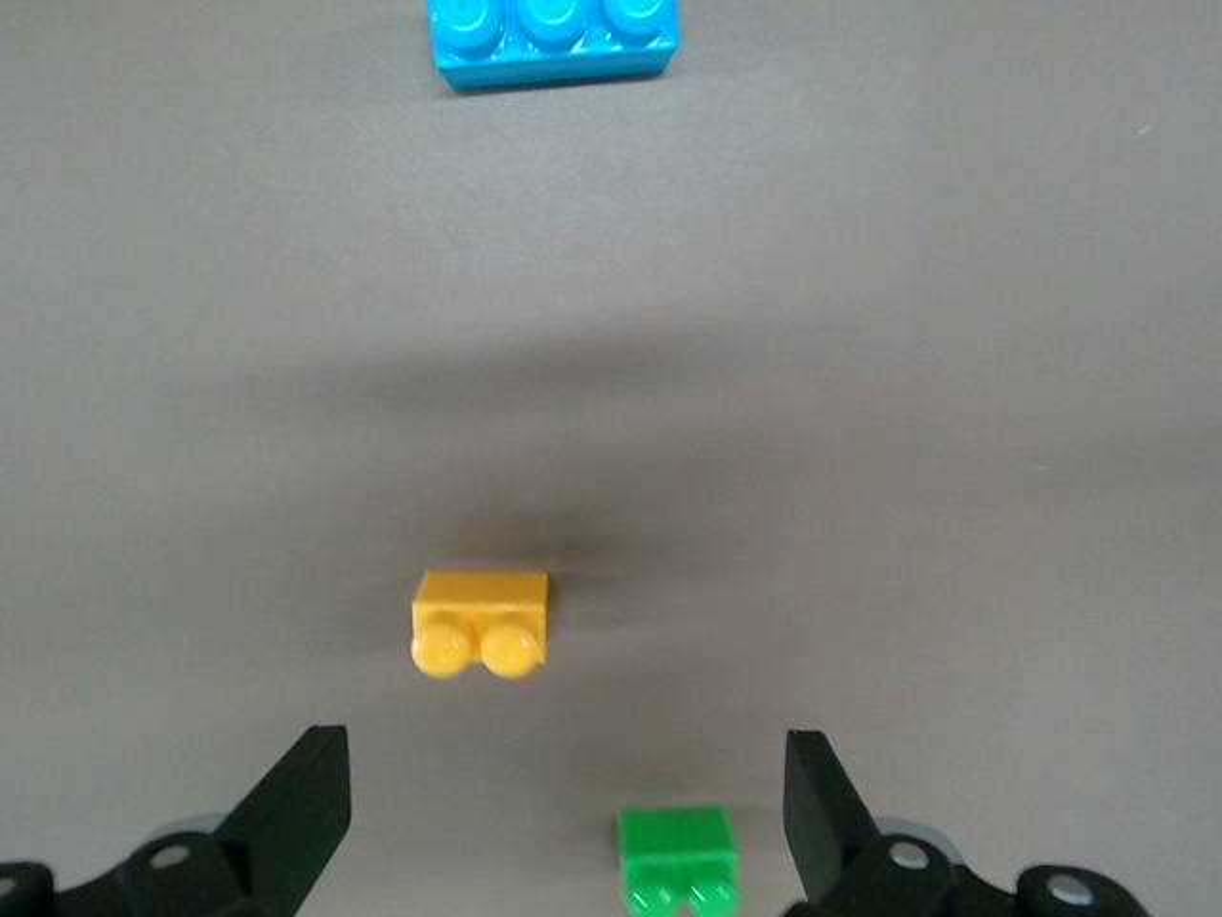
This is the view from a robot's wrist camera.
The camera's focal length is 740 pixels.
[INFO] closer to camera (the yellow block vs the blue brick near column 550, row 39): The blue brick
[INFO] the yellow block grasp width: 6.3 cm
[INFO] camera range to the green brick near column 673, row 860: 40.2 cm
